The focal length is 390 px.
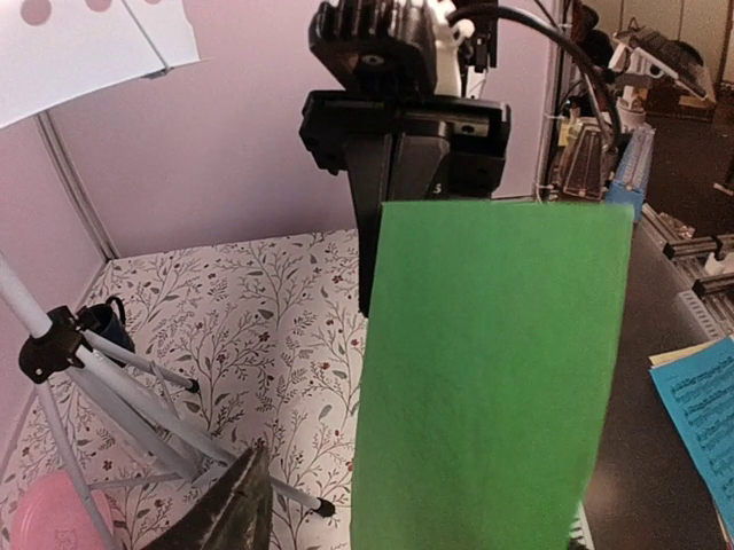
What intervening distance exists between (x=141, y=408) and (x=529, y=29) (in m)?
0.775

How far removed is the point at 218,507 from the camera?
64mm

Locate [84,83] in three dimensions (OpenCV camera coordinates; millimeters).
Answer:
(-159, -106, 166)

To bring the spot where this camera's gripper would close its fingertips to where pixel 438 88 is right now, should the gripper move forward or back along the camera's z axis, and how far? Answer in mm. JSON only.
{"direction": "forward", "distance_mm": 81}

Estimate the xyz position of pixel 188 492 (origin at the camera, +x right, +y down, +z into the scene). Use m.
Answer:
(-0.217, 0.276, 0.399)

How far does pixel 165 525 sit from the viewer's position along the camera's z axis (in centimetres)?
36.2

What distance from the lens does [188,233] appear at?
0.832 metres

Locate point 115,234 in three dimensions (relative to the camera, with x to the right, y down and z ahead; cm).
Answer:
(-60.7, -8.7, 82.2)

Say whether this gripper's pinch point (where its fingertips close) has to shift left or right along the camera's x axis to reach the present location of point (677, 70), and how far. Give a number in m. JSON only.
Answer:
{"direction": "right", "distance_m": 0.470}

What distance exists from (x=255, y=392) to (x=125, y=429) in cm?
23.5

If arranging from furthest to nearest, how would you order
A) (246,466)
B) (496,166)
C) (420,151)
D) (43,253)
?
1. (43,253)
2. (496,166)
3. (420,151)
4. (246,466)

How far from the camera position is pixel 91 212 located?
762 mm

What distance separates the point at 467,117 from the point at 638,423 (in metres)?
0.470

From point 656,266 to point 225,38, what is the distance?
2.921ft

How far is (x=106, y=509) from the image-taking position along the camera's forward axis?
36.7cm

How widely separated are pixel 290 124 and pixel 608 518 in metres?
0.778

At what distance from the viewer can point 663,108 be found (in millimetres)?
3215

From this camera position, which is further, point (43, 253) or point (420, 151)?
point (43, 253)

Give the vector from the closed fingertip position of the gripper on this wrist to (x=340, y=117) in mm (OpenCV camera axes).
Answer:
(-11, -123, 80)

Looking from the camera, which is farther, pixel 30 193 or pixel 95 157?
pixel 95 157

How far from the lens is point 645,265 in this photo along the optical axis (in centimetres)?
60.9

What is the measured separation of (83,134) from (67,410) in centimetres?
55.7

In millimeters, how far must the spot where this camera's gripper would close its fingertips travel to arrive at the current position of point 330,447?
385

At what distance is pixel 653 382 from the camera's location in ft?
1.419

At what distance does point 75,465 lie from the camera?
0.801 feet

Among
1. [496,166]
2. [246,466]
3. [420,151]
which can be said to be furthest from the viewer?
[496,166]
